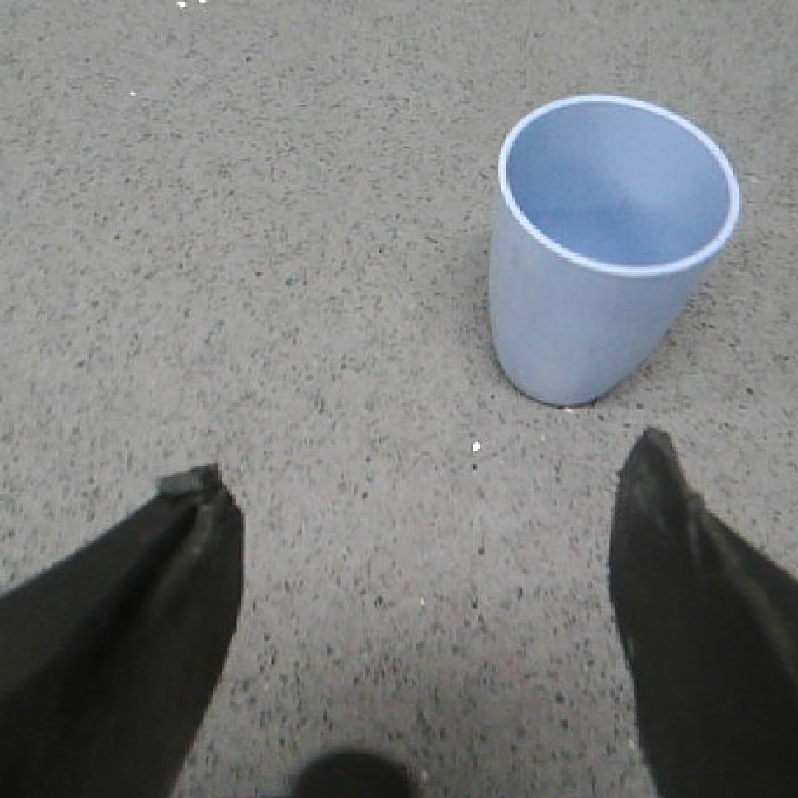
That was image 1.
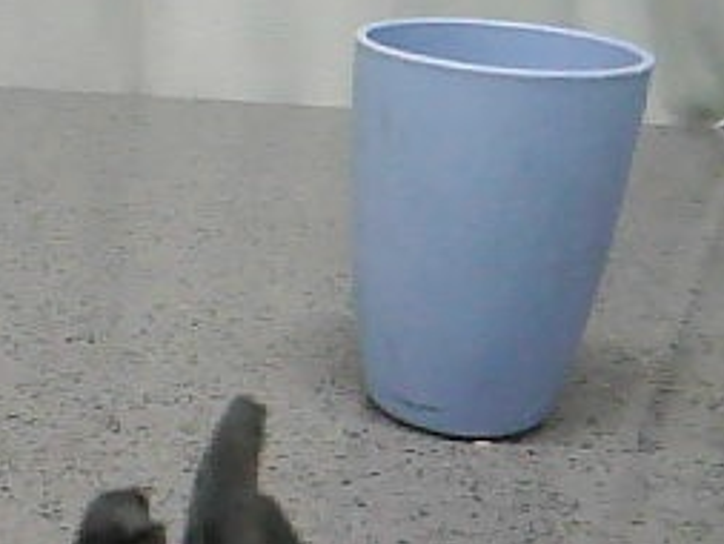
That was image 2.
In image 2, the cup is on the right.
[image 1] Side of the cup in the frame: right.
